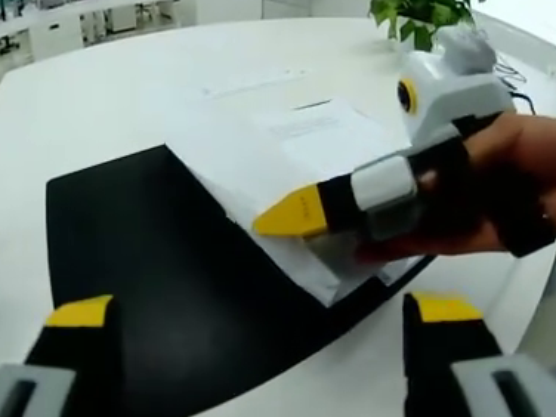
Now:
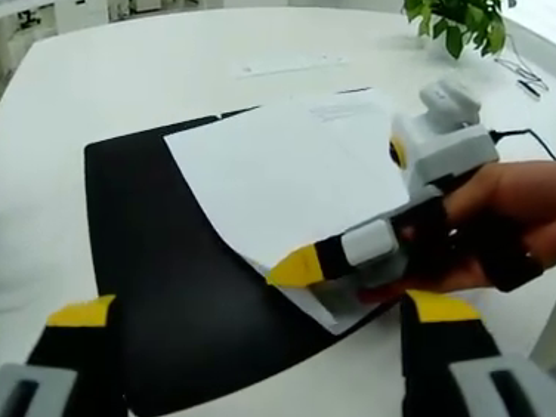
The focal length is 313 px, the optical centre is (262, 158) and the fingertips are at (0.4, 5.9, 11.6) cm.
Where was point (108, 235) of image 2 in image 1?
[70, 268]
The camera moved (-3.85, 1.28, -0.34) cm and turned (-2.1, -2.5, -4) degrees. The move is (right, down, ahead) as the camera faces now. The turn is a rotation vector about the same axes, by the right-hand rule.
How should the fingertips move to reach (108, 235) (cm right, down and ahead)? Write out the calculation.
Match in image 1: (70, 268)
Lens distortion: too large to triangulate
Depth by eye ≈ 25.4 cm
Right of the camera ≈ -14.0 cm
Down from the camera ≈ 7.0 cm
From the fingertips = (right, down, depth) − fingertips = (-14.0, 7.0, 25.4) − (0.4, 5.9, 11.6) = (-14.4, 1.1, 13.8) cm
Is that point where the fingertips would close? no
